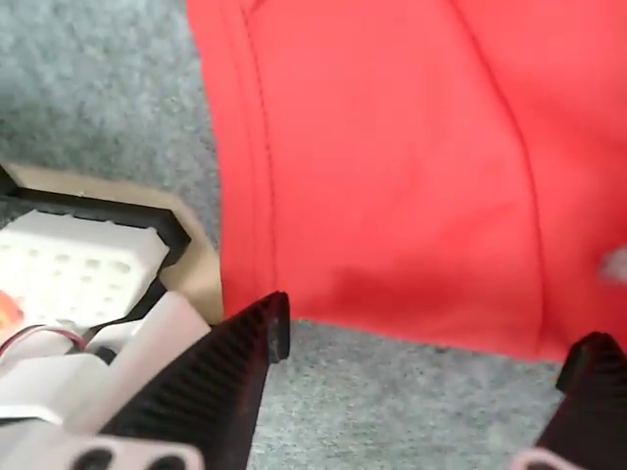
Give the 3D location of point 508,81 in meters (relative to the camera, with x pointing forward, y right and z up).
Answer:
(0.117, 0.053, 0.039)

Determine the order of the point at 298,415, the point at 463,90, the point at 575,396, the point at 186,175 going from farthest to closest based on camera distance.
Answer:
the point at 298,415
the point at 186,175
the point at 463,90
the point at 575,396

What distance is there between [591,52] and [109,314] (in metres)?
0.168

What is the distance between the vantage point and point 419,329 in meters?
0.156

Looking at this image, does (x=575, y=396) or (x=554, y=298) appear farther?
(x=554, y=298)

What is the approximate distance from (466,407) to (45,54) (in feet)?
0.630

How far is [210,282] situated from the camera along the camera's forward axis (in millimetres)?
170

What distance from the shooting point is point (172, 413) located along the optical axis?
0.085 metres

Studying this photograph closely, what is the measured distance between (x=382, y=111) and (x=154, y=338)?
0.340 feet

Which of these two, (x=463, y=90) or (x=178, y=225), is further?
(x=178, y=225)

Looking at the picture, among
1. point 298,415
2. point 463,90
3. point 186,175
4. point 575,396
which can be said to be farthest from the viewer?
point 298,415

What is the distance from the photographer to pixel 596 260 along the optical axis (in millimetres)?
135

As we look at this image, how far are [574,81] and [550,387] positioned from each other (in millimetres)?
107

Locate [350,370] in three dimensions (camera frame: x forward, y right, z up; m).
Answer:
(0.176, 0.016, -0.055)

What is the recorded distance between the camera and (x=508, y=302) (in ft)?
0.477

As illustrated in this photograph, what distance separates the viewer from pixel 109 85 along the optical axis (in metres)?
0.137

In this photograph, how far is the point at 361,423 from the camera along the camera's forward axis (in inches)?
7.48

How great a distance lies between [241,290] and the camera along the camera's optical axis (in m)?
0.165

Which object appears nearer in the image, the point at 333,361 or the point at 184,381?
the point at 184,381

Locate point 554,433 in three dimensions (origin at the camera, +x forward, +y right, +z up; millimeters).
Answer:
(79, 44, -36)

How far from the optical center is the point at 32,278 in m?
0.161

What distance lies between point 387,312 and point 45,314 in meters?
0.128

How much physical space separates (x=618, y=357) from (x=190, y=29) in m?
0.137
